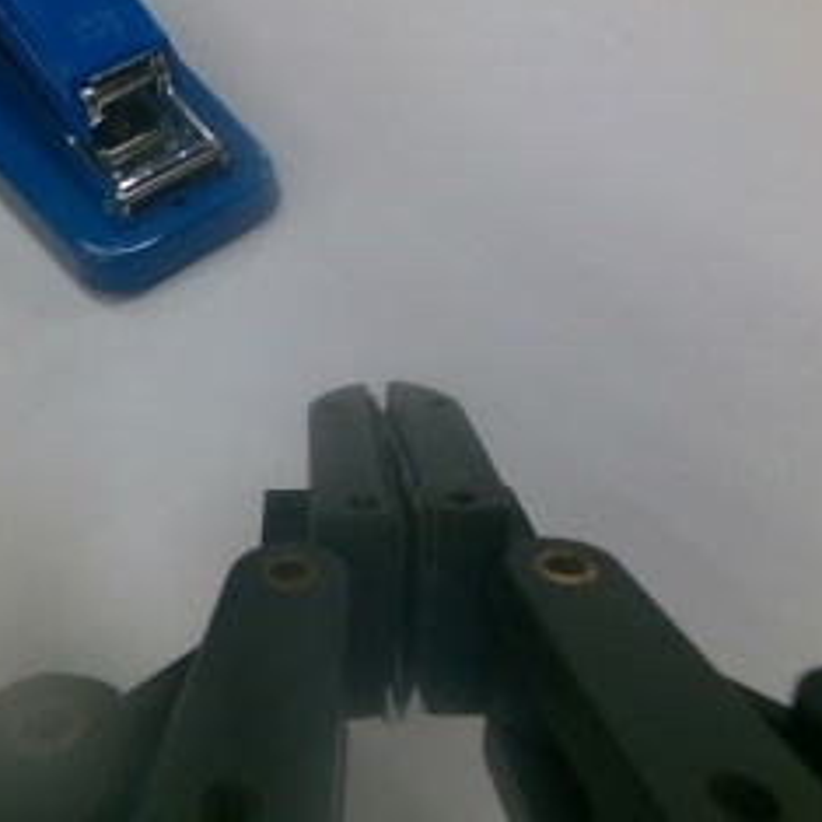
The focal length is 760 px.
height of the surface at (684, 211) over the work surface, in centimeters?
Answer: 0.0
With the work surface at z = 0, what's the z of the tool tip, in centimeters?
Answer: 2.8
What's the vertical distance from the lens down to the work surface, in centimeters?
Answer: 13.0
